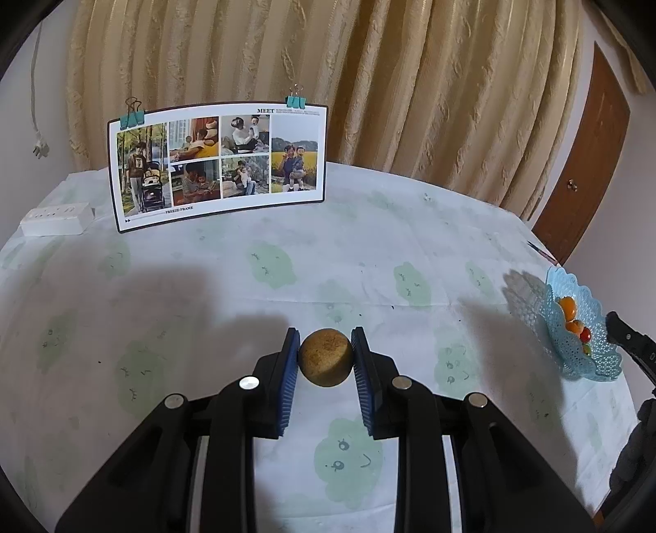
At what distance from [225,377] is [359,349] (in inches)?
4.23

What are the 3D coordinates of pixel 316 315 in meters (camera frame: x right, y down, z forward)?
(-0.007, 0.038, 0.211)

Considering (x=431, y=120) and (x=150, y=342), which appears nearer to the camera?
(x=150, y=342)

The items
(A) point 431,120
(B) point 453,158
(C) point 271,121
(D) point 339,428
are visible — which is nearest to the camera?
(D) point 339,428

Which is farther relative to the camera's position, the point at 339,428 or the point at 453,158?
the point at 453,158

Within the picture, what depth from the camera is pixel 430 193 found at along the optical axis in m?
0.46

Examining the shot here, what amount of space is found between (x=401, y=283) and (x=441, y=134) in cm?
80.8

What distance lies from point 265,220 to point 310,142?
0.411ft

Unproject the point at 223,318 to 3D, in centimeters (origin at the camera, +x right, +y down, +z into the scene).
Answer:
(-8.2, 3.9, 19.0)

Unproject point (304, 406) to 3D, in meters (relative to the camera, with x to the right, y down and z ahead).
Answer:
(-0.014, 0.091, 0.151)

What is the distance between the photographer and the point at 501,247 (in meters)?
0.39

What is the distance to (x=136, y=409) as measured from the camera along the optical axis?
0.12m

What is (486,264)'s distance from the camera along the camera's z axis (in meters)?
0.33

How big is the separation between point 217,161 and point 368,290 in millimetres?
230

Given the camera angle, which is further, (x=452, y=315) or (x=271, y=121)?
(x=271, y=121)

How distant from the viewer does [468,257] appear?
0.33 metres

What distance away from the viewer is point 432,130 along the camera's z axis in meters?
0.78

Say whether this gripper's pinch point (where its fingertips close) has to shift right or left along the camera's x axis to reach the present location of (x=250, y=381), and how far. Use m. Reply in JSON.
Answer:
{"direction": "left", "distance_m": 0.025}

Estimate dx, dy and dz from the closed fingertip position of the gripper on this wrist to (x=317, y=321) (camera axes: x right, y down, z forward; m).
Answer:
(-0.006, 0.008, 0.076)

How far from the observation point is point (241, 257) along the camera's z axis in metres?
0.24

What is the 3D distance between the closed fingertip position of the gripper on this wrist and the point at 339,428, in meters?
0.07

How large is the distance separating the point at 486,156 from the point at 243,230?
1036 mm

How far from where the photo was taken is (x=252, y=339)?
182 mm

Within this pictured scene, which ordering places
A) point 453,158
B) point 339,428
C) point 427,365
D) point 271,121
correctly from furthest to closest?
1. point 453,158
2. point 271,121
3. point 427,365
4. point 339,428

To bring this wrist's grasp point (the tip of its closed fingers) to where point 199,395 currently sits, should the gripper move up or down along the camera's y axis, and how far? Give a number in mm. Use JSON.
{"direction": "down", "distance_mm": 49}

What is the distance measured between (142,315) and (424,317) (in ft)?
0.85

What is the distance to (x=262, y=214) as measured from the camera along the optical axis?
0.31 metres
